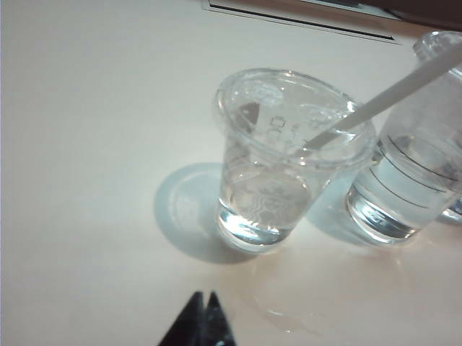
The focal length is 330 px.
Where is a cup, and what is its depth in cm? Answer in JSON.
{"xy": [281, 143], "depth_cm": 20.5}
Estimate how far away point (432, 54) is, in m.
0.198
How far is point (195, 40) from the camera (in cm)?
47.9
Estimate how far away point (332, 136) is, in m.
0.193
